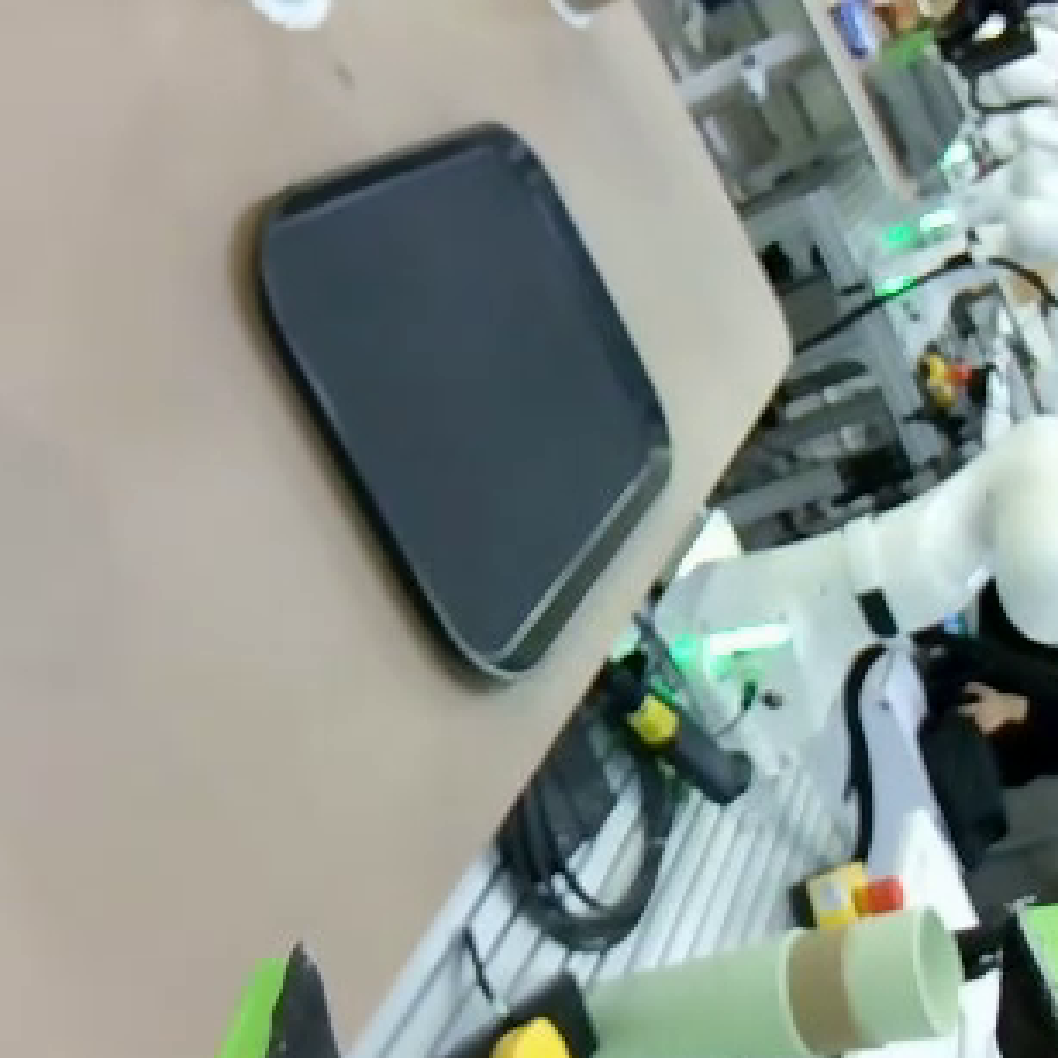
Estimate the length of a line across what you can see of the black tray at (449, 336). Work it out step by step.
Real size: about 26.1 cm
Edge pixels: (365, 165), (581, 597)
Size in pixels = sqrt((581 - 365)^2 + (597 - 165)^2) = 483 px
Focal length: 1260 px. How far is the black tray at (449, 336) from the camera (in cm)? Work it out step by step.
Distance = focal length * real size / size in pixels = 1260 * 26.1 / 483 = 68.1 cm
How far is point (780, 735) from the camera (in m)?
1.135
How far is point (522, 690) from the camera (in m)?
0.626
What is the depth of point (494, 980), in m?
0.760
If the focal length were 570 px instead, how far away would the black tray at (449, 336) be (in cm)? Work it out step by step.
Distance = focal length * real size / size in pixels = 570 * 26.1 / 483 = 30.8 cm
